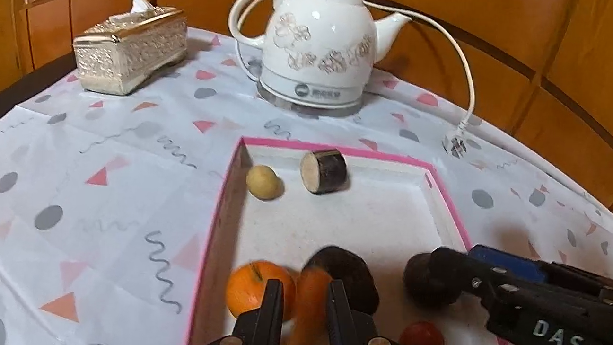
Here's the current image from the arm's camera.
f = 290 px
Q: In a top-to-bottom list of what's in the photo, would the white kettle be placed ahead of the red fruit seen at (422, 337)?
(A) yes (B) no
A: A
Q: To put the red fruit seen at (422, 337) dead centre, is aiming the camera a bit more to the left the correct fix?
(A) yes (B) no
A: B
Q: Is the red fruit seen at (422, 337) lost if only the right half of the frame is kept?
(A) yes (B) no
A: B
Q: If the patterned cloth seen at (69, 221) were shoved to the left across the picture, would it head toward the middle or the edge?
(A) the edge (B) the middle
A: A
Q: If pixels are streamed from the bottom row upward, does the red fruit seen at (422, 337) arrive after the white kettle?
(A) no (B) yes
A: A
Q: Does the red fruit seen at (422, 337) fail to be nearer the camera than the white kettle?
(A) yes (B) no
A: B
